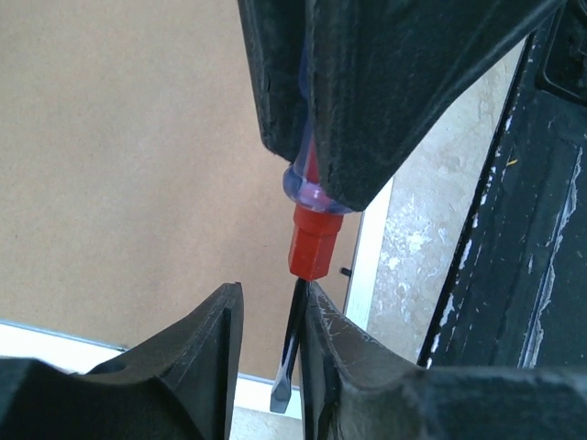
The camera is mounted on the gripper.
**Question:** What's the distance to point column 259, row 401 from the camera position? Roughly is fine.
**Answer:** around 226mm

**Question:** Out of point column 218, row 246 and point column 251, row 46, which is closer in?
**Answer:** point column 251, row 46

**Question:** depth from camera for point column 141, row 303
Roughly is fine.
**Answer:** around 232mm

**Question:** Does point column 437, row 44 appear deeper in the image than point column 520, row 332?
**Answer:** no

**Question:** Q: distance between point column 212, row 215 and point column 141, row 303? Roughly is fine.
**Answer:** around 68mm

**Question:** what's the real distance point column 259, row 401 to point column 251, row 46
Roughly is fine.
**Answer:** around 204mm

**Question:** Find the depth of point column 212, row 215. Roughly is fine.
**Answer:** around 250mm

